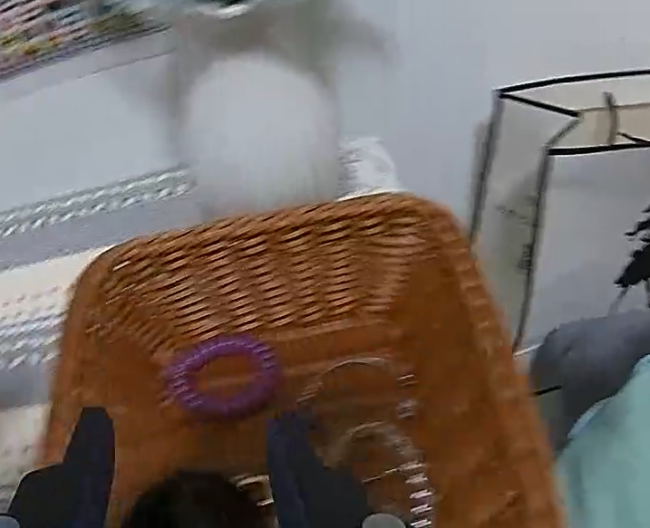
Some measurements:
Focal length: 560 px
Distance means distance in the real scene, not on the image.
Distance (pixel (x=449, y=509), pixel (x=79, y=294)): 20.0 cm
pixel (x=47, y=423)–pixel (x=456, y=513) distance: 17.4 cm
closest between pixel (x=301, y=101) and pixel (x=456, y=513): pixel (x=456, y=513)
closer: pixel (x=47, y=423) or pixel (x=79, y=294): pixel (x=47, y=423)
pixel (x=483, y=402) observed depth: 20.9 cm
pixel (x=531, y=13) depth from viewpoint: 37.9 cm
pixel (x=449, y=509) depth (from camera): 21.2 cm
